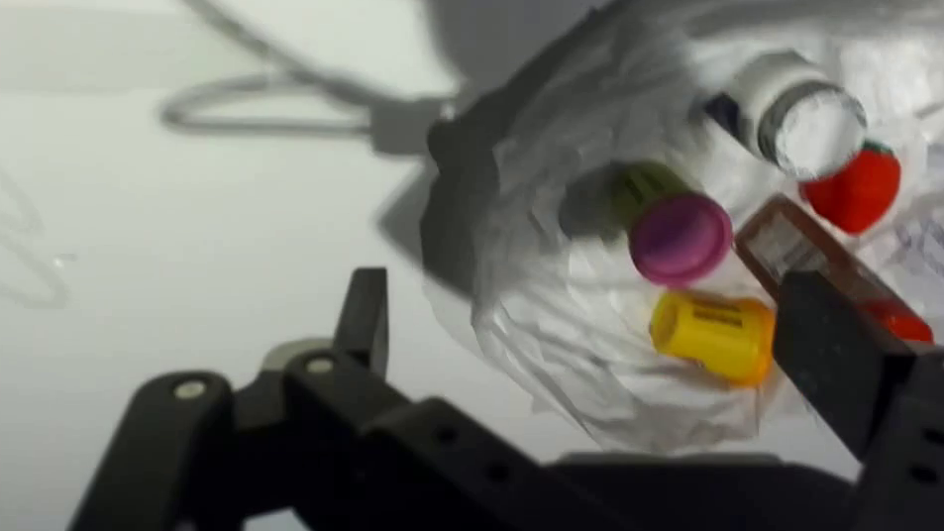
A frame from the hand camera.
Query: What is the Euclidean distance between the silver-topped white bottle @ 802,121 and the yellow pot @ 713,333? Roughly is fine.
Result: About 6 inches.
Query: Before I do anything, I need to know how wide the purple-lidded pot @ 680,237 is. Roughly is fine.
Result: I'd say 2 inches.
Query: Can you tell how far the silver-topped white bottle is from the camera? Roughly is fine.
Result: Around 12 inches.
